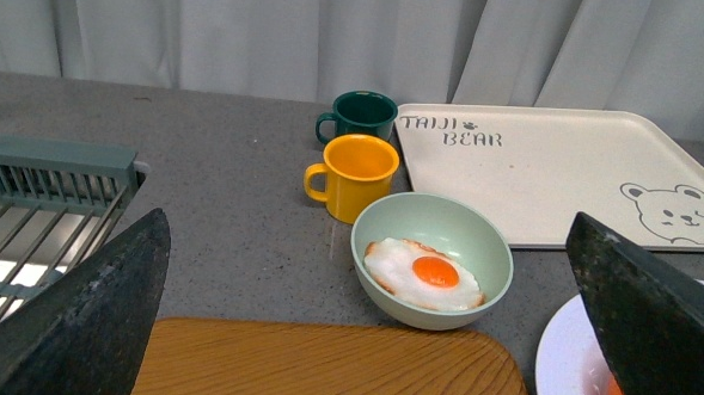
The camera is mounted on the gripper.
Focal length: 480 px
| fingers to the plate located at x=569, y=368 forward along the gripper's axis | 13.4 cm |
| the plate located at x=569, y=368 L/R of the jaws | right |
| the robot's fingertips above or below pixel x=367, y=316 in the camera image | above |
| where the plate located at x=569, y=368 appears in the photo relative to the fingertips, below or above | below |
